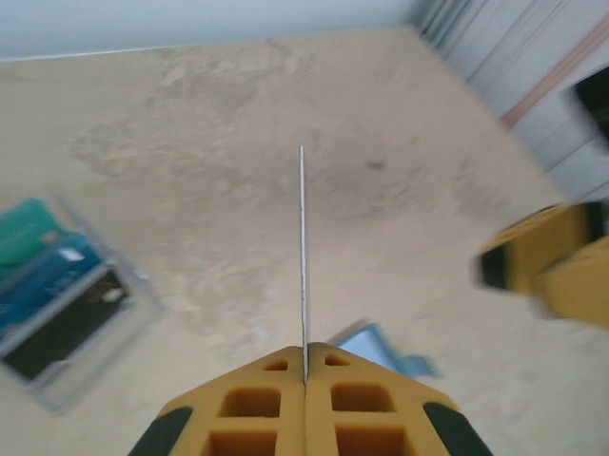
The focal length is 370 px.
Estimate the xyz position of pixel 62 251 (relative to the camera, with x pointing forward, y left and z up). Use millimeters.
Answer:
(273, 177, -19)

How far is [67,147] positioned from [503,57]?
0.734m

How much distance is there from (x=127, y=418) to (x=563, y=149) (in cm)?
76.0

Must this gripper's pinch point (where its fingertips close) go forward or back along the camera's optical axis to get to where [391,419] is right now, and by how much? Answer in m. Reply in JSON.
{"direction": "back", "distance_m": 0.035}

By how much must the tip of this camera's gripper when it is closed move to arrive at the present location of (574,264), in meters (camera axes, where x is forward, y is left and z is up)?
(0.031, -0.093, 0.021)

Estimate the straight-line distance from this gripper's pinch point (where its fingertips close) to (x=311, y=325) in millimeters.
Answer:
278

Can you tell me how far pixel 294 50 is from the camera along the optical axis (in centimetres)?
58.3

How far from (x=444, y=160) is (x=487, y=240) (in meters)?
0.138

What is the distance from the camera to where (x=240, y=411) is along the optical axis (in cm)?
7.2

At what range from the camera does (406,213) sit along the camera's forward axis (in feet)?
1.573

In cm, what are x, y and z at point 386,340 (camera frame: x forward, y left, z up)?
(38.0, -8.9, -11.8)

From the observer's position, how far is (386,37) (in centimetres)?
69.2

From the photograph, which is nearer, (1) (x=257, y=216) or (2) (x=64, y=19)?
(1) (x=257, y=216)

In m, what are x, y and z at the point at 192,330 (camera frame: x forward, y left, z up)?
(0.328, 0.096, -0.093)

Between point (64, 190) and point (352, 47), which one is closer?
point (64, 190)

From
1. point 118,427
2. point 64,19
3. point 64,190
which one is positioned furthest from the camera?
point 64,19

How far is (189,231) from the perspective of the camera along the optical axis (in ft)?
1.230

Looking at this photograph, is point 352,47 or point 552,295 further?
point 352,47

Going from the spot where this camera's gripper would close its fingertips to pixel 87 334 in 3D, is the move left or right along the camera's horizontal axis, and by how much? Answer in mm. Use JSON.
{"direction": "left", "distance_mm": 162}

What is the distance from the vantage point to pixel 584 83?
18.4cm

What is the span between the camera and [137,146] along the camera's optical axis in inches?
16.00

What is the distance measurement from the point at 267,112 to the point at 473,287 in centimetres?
34.4

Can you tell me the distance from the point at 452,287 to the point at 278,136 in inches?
11.22

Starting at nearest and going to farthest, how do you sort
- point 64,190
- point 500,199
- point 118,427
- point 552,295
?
point 552,295, point 118,427, point 64,190, point 500,199

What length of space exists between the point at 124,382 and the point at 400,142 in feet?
1.496

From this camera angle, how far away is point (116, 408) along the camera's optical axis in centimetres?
28.3

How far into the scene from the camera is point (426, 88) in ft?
2.110
